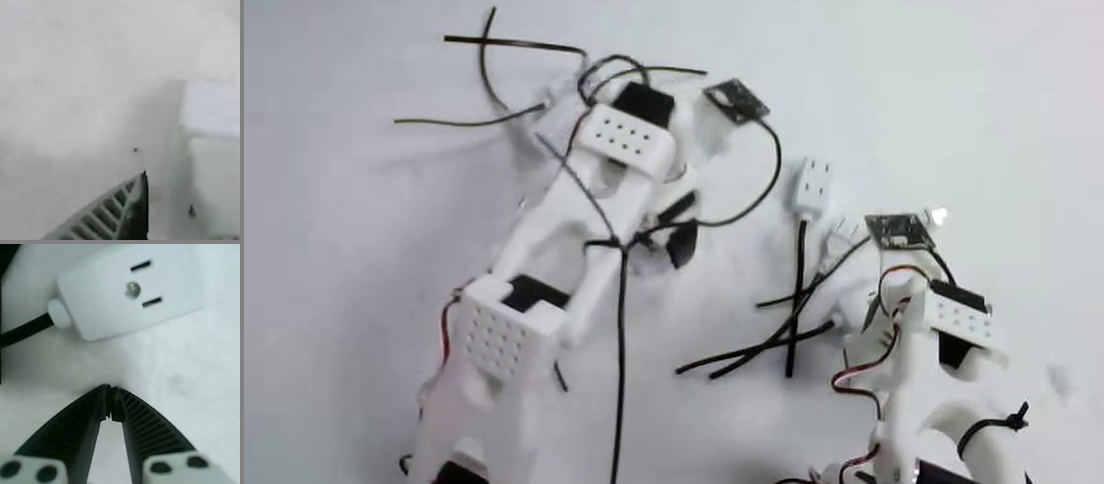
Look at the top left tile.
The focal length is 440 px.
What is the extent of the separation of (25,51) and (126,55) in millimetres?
28

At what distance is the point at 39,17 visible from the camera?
12.2 cm

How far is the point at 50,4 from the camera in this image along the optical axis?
0.12 meters

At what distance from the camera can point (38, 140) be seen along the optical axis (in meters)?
0.14

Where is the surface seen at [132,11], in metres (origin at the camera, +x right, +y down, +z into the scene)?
(0.004, -0.030, 0.120)

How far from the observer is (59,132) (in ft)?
0.46

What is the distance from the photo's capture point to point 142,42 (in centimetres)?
12.4

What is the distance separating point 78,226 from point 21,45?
0.175 feet

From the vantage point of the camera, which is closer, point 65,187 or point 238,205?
point 238,205

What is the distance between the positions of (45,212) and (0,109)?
4.1 centimetres

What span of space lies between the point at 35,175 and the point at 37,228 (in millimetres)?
22

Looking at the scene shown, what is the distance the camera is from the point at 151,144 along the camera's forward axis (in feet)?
0.46

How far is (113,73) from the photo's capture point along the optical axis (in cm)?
12.9

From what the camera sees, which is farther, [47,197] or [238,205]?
[47,197]

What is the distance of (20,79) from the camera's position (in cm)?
13.1

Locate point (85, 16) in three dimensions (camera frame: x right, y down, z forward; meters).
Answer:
(-0.009, -0.028, 0.122)

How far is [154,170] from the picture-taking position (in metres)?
0.14

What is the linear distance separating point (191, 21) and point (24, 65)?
4.9 cm

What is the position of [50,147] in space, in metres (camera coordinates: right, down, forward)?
(-0.022, 0.009, 0.142)
